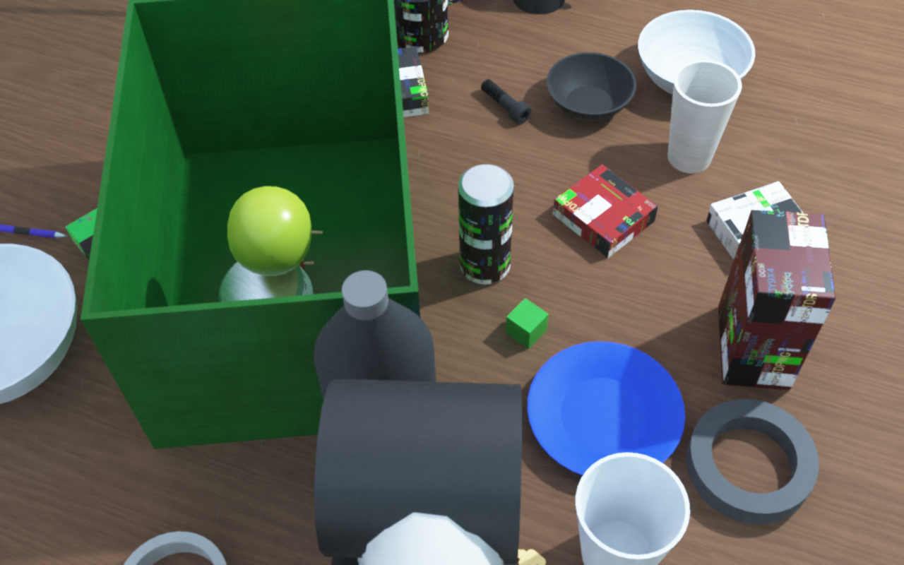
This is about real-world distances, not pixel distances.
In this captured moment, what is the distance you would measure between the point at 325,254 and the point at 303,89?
18.4 centimetres

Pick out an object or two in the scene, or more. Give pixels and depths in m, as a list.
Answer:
- bowl [591, 85]: 1.228 m
- box [604, 210]: 1.085 m

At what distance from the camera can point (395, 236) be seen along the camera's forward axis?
1100 mm

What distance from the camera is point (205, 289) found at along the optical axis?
1.064 metres

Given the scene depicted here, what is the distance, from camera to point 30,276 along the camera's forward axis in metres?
1.037

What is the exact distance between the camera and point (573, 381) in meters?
0.988

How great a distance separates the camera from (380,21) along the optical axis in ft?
3.433

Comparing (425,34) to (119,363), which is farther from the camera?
(425,34)

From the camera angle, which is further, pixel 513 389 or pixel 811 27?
pixel 811 27

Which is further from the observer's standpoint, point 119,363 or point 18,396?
point 18,396

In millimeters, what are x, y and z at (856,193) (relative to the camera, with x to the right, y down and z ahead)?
(447, -98, 1127)

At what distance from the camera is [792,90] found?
4.011 ft

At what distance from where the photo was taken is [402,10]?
122.1 centimetres

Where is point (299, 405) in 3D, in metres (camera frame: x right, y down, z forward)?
(-0.138, 0.110, 0.918)

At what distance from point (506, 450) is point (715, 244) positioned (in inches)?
23.16

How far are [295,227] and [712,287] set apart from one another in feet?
1.443

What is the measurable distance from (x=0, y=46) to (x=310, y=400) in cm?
71.6

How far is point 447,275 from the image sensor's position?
107.3cm
